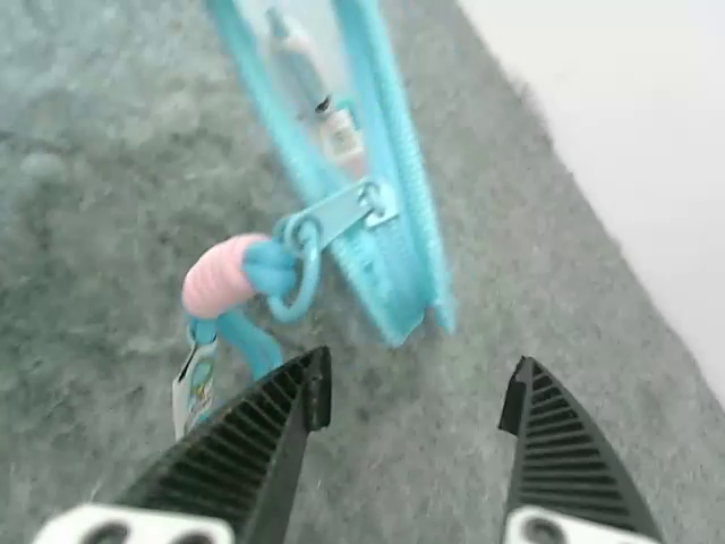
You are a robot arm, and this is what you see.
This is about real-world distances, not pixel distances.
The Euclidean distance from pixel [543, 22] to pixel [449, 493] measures 0.406 m.
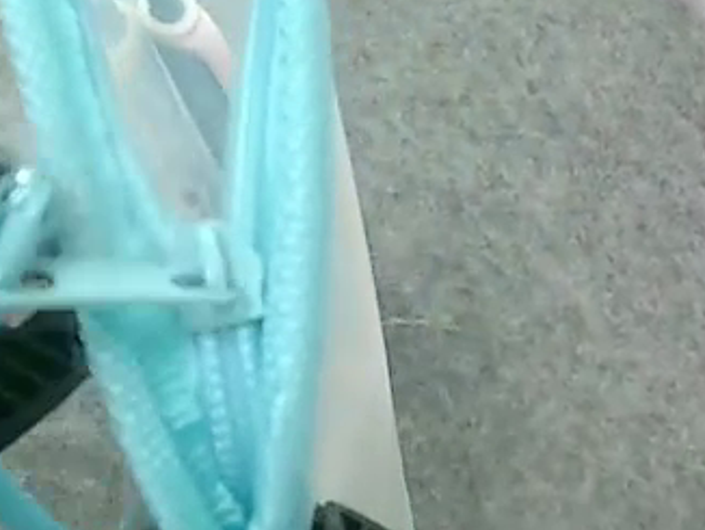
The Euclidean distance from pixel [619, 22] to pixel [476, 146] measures 0.107 m.
